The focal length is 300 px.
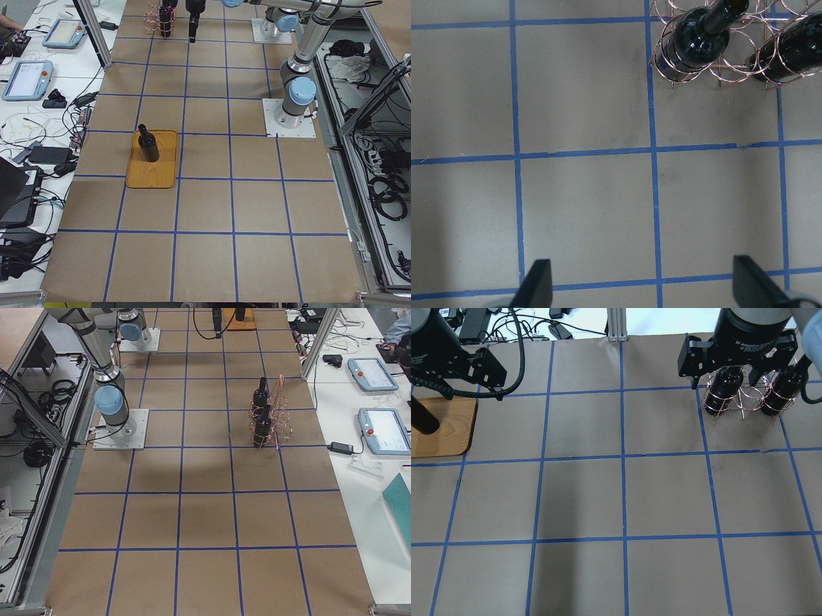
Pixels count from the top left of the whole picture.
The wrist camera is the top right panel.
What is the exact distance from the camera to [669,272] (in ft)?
1.763

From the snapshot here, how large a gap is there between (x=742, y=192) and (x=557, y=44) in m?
0.431

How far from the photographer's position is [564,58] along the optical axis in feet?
1.743

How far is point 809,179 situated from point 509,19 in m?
0.620

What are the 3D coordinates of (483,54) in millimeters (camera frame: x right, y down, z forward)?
(-242, -174, 525)

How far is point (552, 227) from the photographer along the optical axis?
0.529 metres

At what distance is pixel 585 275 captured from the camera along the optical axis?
1.743 ft

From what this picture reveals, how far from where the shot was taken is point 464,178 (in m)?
0.523

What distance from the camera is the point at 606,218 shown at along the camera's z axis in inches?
20.99

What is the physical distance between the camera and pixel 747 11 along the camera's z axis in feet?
1.787

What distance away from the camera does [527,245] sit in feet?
1.730

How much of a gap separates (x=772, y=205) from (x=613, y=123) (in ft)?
1.079

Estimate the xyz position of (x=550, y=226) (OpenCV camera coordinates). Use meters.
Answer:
(-0.124, 0.133, 0.529)

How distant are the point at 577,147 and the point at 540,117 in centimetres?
8.5
